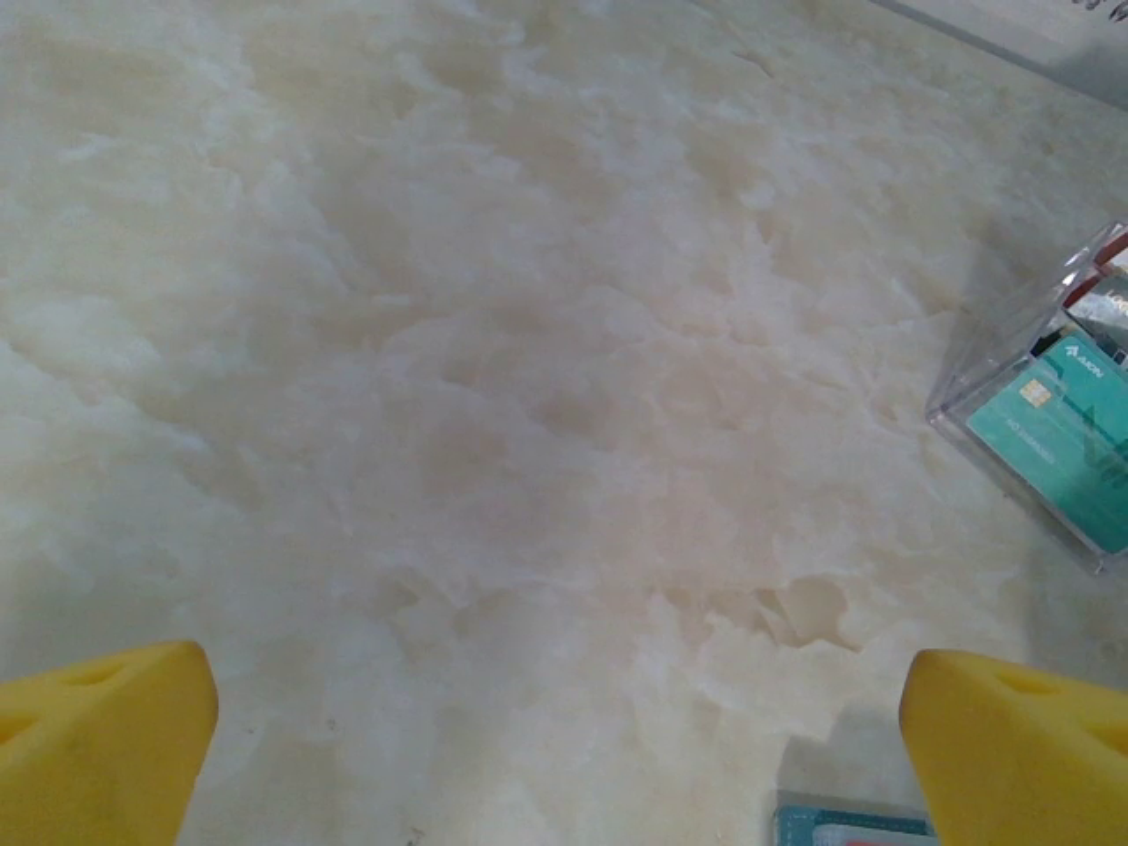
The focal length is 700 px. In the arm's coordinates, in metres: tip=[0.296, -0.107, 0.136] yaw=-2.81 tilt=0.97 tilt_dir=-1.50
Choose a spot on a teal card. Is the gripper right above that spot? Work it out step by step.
Teal card: at (1058, 432)
Where the gripper would land: (406, 731)
Gap right in the picture ≈ 0.266 m
Gap up in the picture ≈ 0.123 m
Picture right, in the arm's axes = (cos(yaw), sin(yaw)) = (cos(-2.81), sin(-2.81)) = (-0.946, -0.326)
Picture up, in the arm's axes = (-sin(yaw), cos(yaw)) = (0.326, -0.946)
Move = gap right × picture right + gap up × picture up = 0.266 × (-0.946, -0.326) + 0.123 × (0.326, -0.946) = (-0.212, -0.203) m
Target = tip + move = (0.296, -0.107) + (-0.212, -0.203) = (0.084, -0.310) m
Distance to move = √((-0.212)² + (-0.203)²) = 0.294 m
Lined up (within 0.02 m)? 0.294 ≥ 0.02, so no
